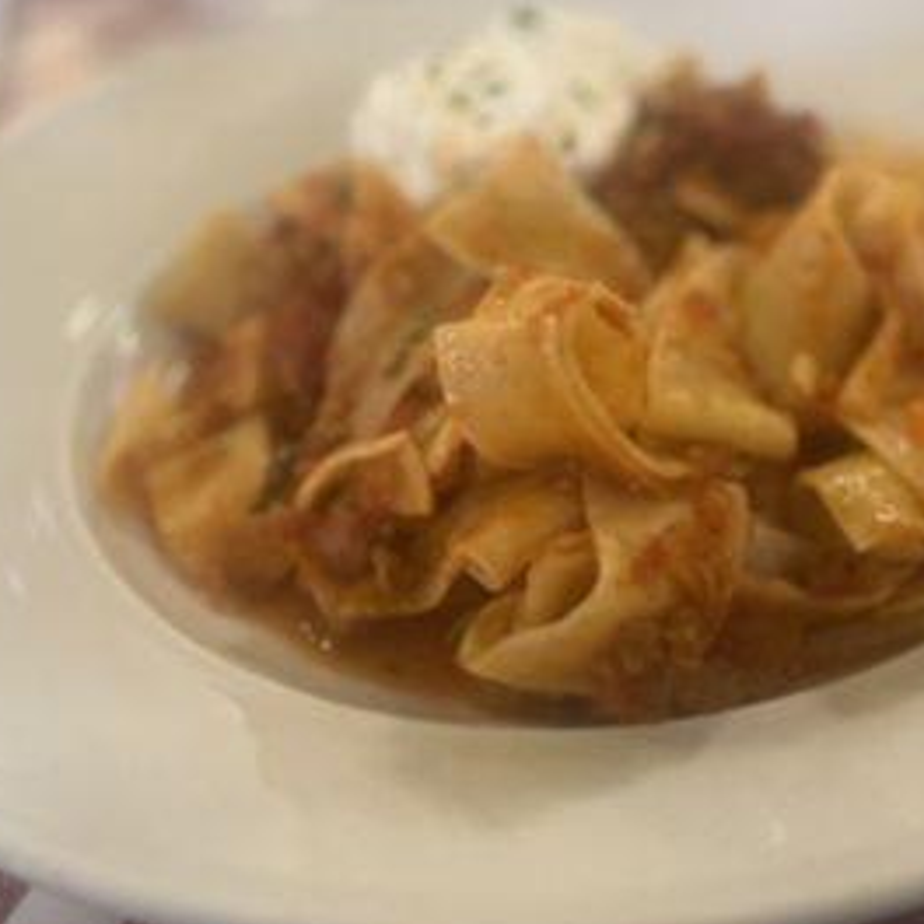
Query: What is the true length of the ground meat in sauce at pixel (x=708, y=159), not its size in pixels? Give it in centimetres.
Result: 4.7
Query: Okay, and how long is the white ricotta dollop? Give it in centimetres.
Result: 6.4
Query: Is the wide flat noodle at pixel (x=617, y=596) small enough across to fit a 7 centimetres opening? Write 1 for yes and 0 for no.
Result: 1
Query: Of the wide flat noodle at pixel (x=617, y=596) and the ground meat in sauce at pixel (x=708, y=159), which has the smaller depth?
Result: wide flat noodle
